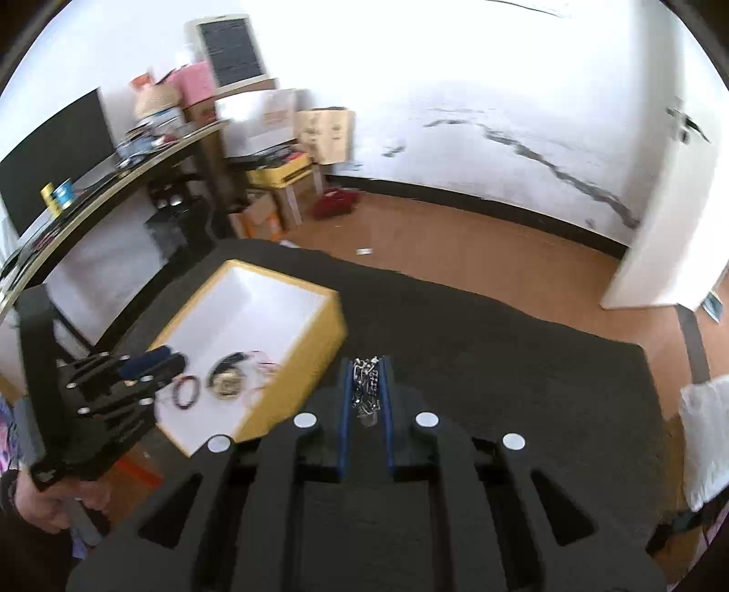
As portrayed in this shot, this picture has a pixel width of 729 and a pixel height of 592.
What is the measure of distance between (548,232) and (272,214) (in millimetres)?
1562

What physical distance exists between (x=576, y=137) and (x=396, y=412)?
61.56 inches

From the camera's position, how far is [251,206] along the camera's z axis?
4.029 ft

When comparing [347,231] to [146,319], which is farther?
[347,231]

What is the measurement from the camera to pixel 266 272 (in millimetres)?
457

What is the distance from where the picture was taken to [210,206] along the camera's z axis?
3.619 ft

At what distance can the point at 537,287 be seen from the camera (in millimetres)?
1098

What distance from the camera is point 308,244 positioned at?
1431 mm

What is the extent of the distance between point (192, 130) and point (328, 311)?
106.0 cm

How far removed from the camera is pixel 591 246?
123.3 cm

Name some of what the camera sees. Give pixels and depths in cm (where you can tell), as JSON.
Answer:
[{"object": "red bead bracelet", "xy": [188, 392]}, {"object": "box", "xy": [314, 360], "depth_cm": 40.2}, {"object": "silver chain", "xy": [367, 387]}]

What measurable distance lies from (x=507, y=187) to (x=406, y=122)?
663 mm

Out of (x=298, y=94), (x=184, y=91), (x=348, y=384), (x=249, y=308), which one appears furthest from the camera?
(x=298, y=94)

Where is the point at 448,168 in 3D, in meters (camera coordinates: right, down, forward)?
(0.465, -0.732, 1.407)

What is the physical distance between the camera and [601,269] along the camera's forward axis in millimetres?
1126

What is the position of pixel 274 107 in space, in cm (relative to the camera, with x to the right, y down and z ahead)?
(-47.8, -100.7, 116.2)

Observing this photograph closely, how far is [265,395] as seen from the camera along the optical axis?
0.31 meters

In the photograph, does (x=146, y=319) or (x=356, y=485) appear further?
(x=146, y=319)
